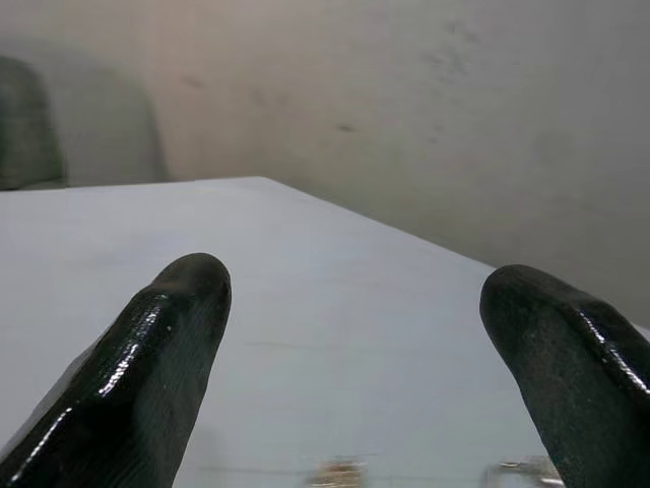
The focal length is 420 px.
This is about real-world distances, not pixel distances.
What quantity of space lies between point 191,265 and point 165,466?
0.131 ft

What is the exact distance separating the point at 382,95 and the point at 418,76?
8.2 cm

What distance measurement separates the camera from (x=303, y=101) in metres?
0.99

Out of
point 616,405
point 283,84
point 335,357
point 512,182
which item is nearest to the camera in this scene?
point 616,405

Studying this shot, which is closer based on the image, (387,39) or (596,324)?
(596,324)

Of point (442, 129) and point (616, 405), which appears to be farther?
point (442, 129)

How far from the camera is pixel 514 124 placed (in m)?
0.80

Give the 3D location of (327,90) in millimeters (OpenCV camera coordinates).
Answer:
(0, -352, 937)

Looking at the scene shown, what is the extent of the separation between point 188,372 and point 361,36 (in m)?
0.92

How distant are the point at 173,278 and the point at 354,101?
880mm

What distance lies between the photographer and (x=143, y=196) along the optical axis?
0.82 meters

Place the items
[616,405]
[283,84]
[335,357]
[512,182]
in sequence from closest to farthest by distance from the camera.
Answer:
[616,405], [335,357], [512,182], [283,84]

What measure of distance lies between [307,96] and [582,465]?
1.00 meters

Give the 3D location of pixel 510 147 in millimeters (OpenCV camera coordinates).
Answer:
(361, -192, 808)

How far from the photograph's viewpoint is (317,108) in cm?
96.8

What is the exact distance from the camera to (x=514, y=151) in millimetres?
808

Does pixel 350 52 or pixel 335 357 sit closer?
pixel 335 357

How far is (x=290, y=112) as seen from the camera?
1.03 meters

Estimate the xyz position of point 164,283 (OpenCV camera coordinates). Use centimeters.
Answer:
(-3.1, 0.7, 7.9)

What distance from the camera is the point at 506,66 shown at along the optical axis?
2.591 feet

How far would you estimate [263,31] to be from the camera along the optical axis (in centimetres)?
104.4

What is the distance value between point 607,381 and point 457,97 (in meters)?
0.83

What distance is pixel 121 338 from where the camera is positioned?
0.06 m
